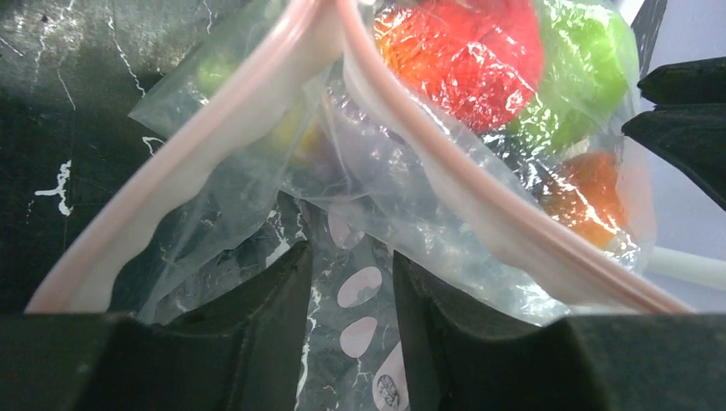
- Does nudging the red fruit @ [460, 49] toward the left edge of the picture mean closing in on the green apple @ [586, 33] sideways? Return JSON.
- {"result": "no"}
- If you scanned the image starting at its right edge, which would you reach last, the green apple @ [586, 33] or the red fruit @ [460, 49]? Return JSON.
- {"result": "the red fruit"}
